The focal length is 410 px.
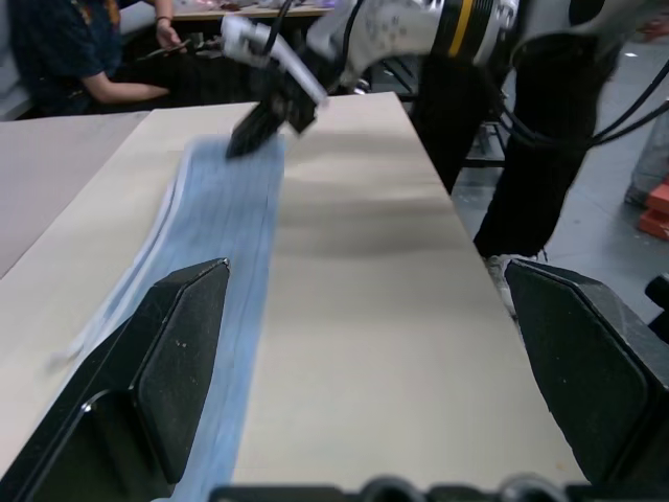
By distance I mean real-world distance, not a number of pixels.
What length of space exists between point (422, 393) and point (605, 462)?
0.173m

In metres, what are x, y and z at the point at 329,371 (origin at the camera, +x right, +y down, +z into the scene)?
(-0.003, 0.071, 0.247)

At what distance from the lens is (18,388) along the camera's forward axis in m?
0.251

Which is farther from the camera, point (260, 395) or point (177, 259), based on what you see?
point (177, 259)

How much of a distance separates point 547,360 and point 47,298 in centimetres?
35.2

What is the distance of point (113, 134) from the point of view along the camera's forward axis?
597 mm

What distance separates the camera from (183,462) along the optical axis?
0.072 metres

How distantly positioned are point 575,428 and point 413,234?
286 mm

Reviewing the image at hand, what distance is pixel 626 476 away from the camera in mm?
63

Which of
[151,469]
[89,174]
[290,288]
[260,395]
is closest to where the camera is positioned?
[151,469]

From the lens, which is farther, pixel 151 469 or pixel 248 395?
pixel 248 395

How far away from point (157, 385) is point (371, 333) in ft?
0.702

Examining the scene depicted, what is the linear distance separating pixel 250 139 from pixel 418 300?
0.734 feet

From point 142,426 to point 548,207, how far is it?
931mm

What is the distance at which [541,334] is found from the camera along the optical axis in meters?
0.086

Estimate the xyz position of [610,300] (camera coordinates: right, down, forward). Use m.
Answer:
(0.050, 0.009, 0.074)

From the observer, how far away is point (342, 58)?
1.196ft

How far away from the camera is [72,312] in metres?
0.300

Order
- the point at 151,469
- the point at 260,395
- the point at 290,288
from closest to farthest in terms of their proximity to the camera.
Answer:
the point at 151,469 → the point at 260,395 → the point at 290,288

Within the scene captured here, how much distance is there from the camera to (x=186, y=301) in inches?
2.96

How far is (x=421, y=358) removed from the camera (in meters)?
0.252

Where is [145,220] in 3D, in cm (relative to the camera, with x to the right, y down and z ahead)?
(-18.0, -3.1, 39.1)
